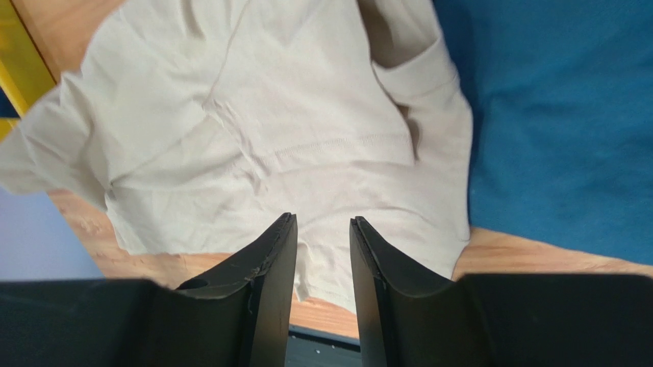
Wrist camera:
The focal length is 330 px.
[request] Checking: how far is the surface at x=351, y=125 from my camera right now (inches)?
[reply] 11.5 inches
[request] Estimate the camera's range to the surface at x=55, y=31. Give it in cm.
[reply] 41.4 centimeters
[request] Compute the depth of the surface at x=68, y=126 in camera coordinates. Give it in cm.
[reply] 45.0 centimeters
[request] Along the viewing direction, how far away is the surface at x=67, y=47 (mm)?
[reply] 420 millimeters
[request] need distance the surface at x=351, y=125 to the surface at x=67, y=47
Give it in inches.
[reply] 15.7 inches
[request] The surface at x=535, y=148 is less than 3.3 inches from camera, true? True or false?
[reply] False
